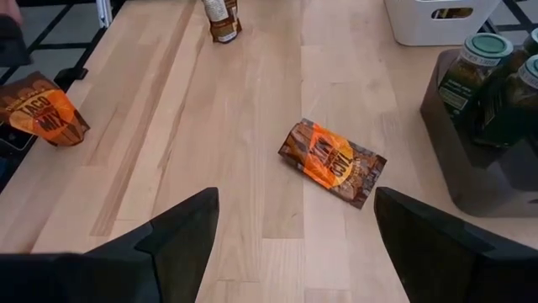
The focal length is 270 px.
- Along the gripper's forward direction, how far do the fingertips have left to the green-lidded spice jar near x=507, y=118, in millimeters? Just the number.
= 197
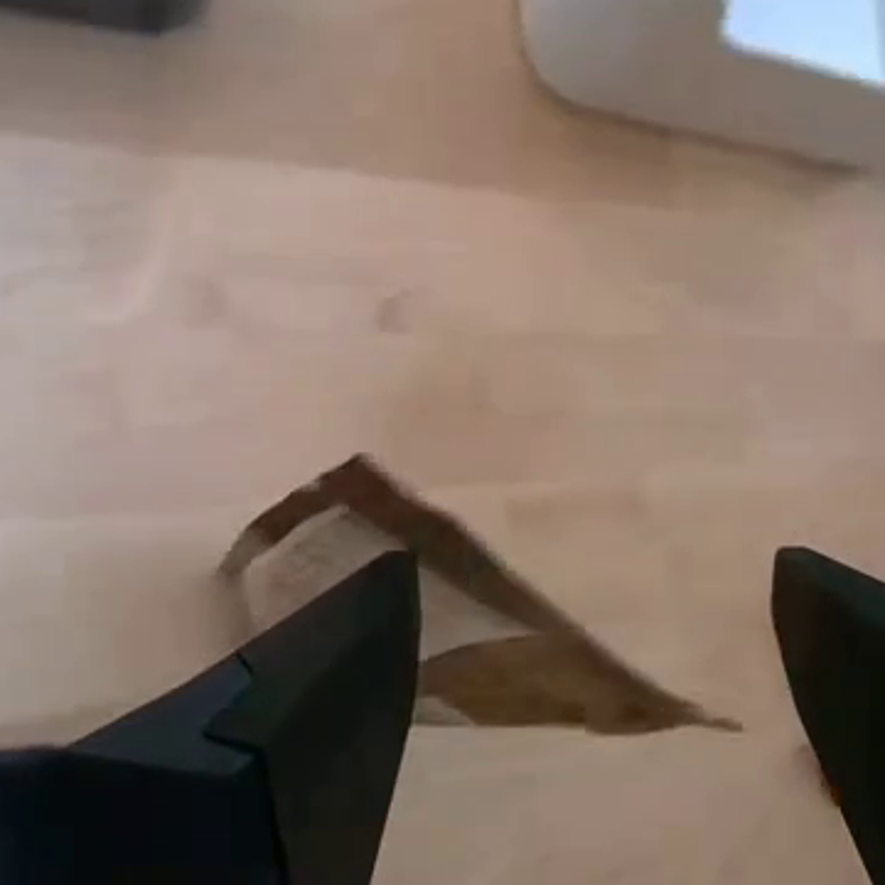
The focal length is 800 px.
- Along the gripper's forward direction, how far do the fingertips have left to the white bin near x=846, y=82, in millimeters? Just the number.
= 179
